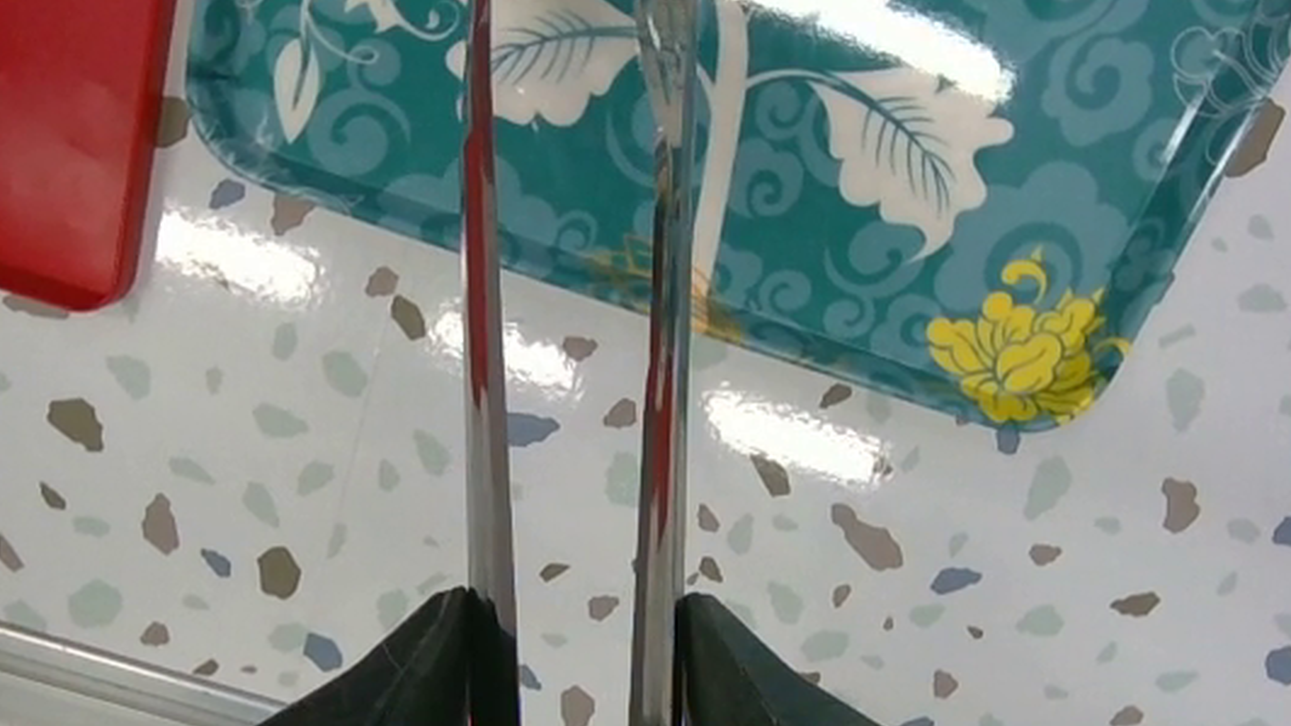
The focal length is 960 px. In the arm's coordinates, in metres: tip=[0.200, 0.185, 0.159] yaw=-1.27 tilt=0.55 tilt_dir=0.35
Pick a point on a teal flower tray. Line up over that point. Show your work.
Teal flower tray: at (979, 112)
Where the gripper would land: (597, 404)
Gap right in the picture ~ 0.103 m
Gap up in the picture ~ 0.082 m
Picture right, in the arm's axes = (cos(yaw), sin(yaw)) = (cos(-1.27), sin(-1.27)) = (0.296, -0.955)
Picture up, in the arm's axes = (-sin(yaw), cos(yaw)) = (0.955, 0.296)
Move = gap right * picture right + gap up * picture up = 0.103 * (0.296, -0.955) + 0.082 * (0.955, 0.296) = (0.109, -0.074) m
New position = tip + move = (0.200, 0.185) + (0.109, -0.074) = (0.309, 0.111) m
Distance to move = sqrt(0.109**2 + (-0.074)**2) = 0.132 m
Lined up already (within 0.02 m)? 0.132 >= 0.02, so no
